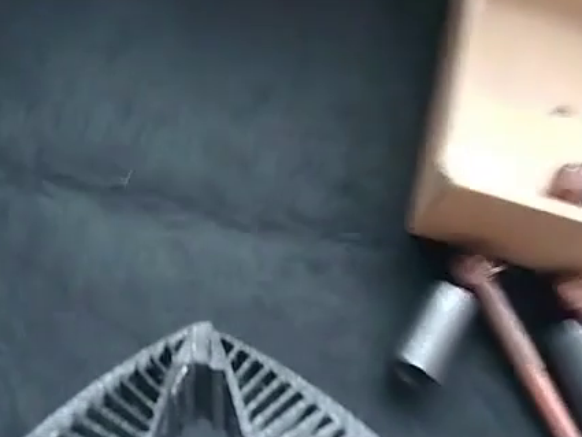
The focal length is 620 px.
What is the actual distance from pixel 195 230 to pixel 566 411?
0.147m

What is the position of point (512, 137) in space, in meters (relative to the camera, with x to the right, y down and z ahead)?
(0.089, -0.032, 0.258)

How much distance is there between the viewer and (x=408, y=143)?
0.272 metres

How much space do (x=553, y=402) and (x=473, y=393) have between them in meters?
0.027

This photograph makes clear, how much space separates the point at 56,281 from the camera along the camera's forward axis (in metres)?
0.212

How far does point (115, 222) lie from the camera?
22.7 cm

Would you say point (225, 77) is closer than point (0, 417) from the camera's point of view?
No

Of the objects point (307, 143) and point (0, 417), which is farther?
point (307, 143)

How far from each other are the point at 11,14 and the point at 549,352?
25.5cm

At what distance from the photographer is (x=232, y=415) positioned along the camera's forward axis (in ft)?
0.350

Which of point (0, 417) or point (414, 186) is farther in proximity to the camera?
point (414, 186)

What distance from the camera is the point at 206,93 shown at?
0.868 ft

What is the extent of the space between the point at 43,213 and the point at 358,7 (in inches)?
7.02

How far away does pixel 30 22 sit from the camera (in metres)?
0.266

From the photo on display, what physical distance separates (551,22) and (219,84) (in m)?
0.154

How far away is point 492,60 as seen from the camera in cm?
27.5

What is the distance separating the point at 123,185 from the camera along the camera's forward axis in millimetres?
236

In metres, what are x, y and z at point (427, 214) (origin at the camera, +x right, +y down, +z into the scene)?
(0.048, -0.001, 0.222)

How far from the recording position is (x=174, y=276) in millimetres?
220

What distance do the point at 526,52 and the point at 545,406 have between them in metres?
0.153

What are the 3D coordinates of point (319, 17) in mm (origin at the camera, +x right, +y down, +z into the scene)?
(13, -95, 300)
